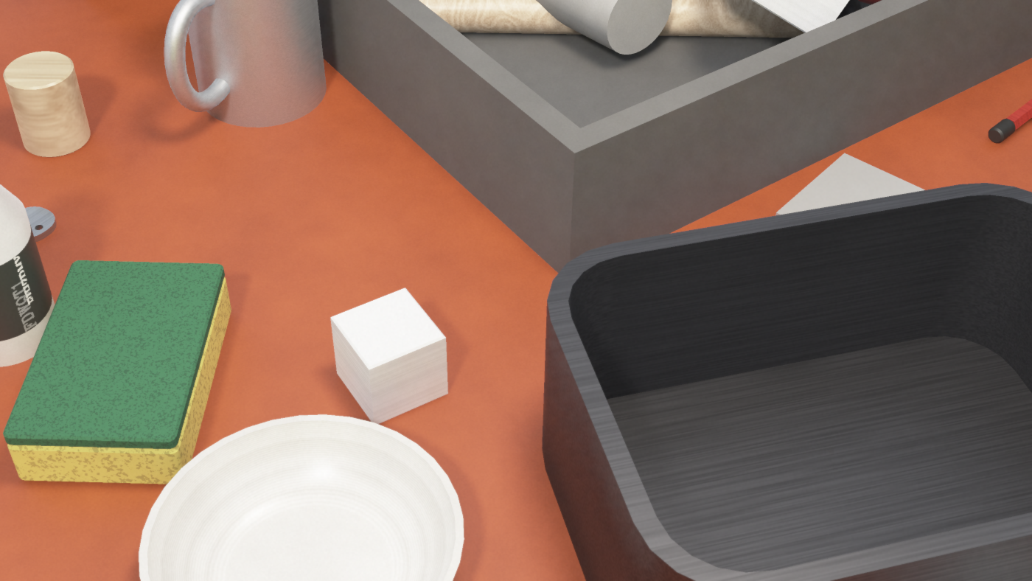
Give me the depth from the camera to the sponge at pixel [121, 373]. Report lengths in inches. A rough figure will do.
21 in.
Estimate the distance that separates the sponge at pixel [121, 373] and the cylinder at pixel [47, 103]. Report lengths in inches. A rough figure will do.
8 in.
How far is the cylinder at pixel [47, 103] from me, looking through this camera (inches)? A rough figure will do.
26 in.
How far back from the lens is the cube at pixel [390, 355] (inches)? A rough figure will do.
21 in.
